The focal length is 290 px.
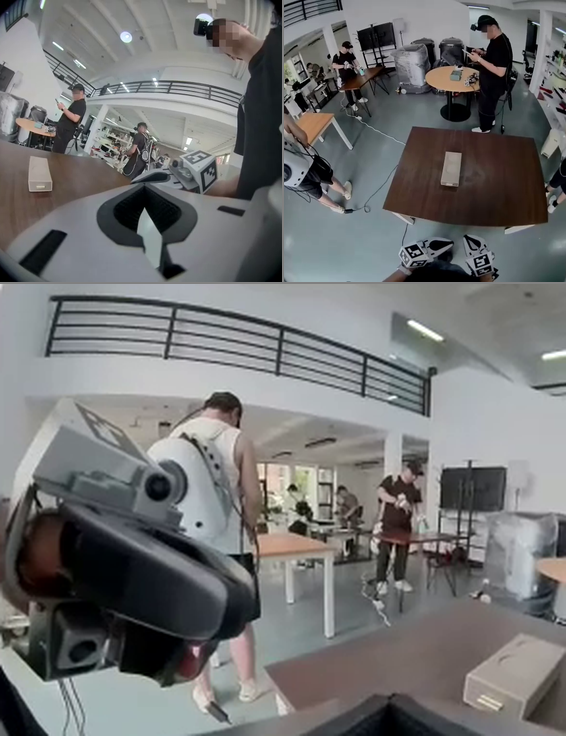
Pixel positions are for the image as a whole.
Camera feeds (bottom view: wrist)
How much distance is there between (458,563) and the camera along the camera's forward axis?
4.24m

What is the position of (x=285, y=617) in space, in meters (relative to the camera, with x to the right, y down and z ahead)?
(-0.016, 1.017, 2.733)

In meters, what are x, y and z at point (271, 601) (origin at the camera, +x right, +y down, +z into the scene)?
(-0.157, 0.996, 3.189)

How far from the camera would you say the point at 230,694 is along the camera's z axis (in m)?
1.65

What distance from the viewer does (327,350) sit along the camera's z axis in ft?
14.87

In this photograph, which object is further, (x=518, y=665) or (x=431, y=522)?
(x=431, y=522)

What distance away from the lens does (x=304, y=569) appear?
4.65m

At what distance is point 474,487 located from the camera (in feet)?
12.66

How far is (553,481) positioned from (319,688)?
428.9cm

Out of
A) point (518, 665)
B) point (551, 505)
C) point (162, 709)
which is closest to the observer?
point (518, 665)

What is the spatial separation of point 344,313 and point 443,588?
15.560 feet

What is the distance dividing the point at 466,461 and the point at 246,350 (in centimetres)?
383.4

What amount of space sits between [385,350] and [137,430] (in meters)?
4.44

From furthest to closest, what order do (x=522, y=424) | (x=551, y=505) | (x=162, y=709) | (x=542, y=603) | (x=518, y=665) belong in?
1. (x=522, y=424)
2. (x=551, y=505)
3. (x=542, y=603)
4. (x=162, y=709)
5. (x=518, y=665)

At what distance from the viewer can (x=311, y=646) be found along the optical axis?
2.12 m

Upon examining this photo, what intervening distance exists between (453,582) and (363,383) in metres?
3.57

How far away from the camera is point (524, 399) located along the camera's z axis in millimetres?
3289

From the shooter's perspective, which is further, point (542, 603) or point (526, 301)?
point (526, 301)

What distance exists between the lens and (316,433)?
5.99 meters

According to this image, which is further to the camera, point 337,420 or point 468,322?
point 468,322

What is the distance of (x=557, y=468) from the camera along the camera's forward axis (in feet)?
9.16

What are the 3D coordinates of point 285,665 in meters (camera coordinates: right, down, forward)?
(-0.012, 0.344, 0.609)

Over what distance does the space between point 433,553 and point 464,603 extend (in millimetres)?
4531
